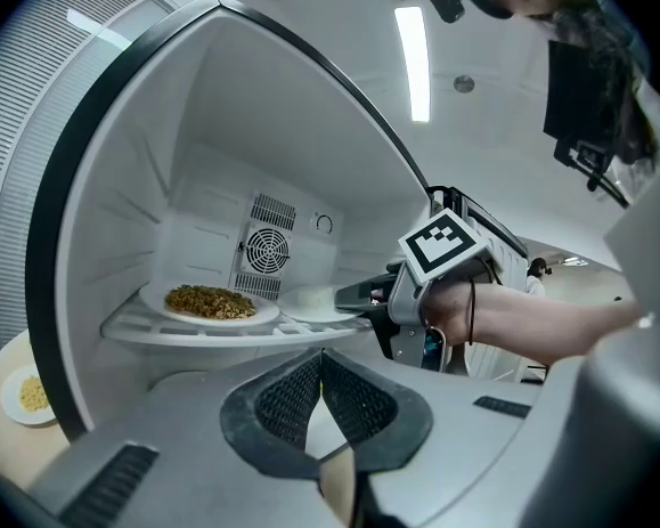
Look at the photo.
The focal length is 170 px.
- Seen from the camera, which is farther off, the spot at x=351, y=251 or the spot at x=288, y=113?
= spot at x=351, y=251
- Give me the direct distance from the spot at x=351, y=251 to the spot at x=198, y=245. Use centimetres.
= 29.8
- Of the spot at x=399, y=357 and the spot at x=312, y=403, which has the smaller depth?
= spot at x=312, y=403
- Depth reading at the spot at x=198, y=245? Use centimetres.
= 22.0
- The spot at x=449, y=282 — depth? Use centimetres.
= 14.3
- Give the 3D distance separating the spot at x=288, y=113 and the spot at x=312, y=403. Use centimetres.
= 25.8
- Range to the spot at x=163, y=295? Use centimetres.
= 12.8
